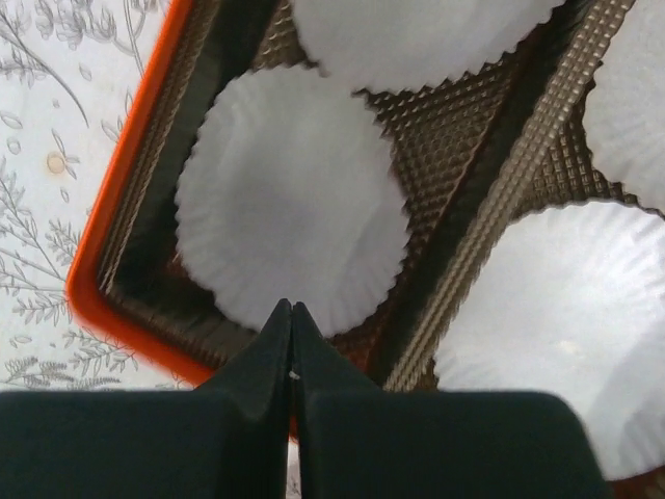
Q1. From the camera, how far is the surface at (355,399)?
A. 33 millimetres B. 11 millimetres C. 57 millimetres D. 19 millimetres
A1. A

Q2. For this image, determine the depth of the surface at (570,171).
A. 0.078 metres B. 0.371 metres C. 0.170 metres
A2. C

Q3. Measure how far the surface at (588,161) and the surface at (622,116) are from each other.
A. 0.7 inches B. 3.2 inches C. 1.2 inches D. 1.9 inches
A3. A

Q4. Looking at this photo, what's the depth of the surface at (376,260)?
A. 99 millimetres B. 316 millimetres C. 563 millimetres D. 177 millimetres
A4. D

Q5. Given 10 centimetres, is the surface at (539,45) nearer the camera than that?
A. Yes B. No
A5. B

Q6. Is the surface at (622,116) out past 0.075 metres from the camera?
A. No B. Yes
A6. B

